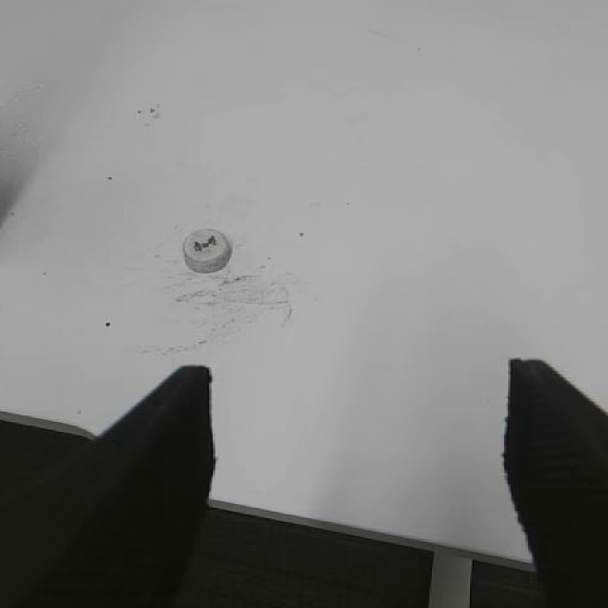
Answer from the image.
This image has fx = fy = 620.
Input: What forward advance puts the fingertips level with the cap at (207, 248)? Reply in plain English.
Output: Around 29.2 cm to go.
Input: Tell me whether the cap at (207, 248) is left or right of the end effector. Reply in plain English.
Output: Easy: left.
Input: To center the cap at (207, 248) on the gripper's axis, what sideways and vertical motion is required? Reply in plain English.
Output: It's 10.0 cm to the left and 8.0 cm down.
